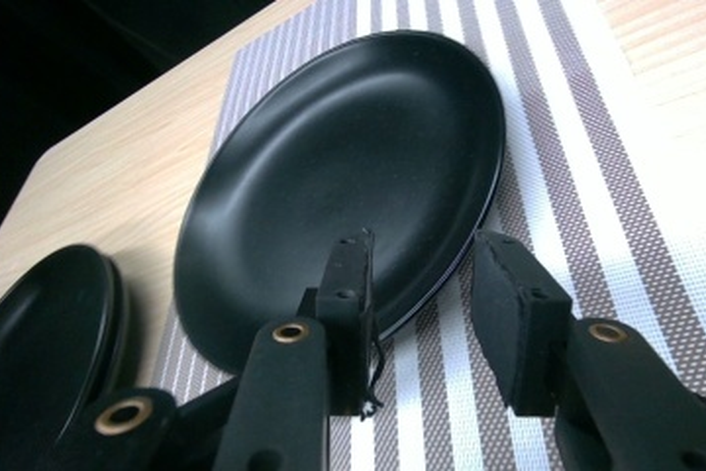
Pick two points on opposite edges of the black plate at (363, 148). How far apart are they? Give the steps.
Physical span ≈ 20.2 cm
Edges: (202, 353), (475, 58)
Apparent span = √((475 − 202)² + (353 − 58)²) = 402 px
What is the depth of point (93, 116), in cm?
153.8
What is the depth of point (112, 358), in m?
0.26
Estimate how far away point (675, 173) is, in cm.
16.2
